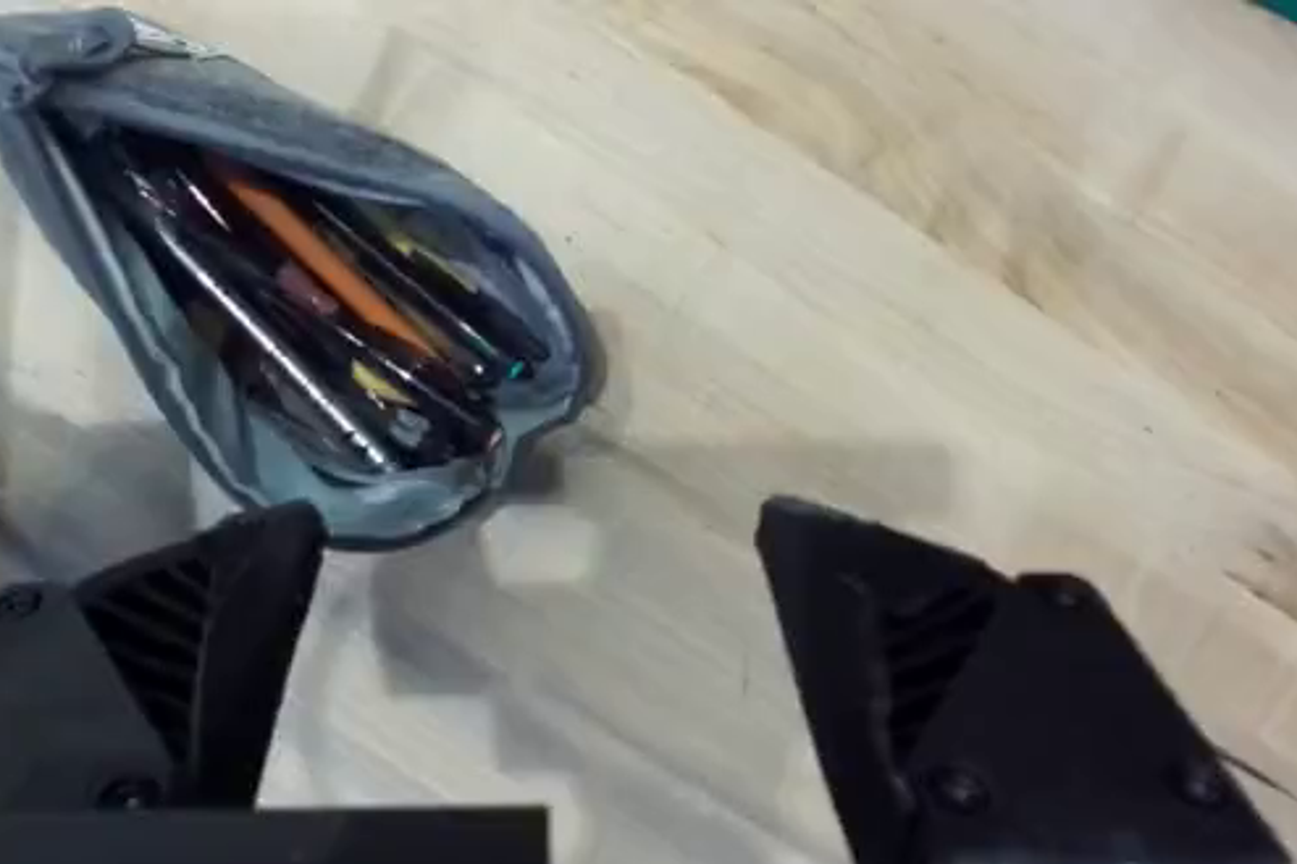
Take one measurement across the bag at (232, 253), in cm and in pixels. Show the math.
Physical size ≈ 10.1 cm
Edge pixels: (117, 330), (400, 143)
Size in the image = sqrt((400 - 117)^2 + (330 - 143)^2) = 339 px
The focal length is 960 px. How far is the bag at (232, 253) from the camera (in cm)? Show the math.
Distance from the camera = focal length * physical size / size in the image = 960 * 10.1 / 339 = 28.6 cm
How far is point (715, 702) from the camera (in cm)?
37.0
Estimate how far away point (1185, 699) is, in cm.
36.9
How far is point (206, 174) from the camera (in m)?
0.326
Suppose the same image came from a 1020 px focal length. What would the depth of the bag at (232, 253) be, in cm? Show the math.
Distance from the camera = focal length * physical size / size in the image = 1020 * 10.1 / 339 = 30.4 cm
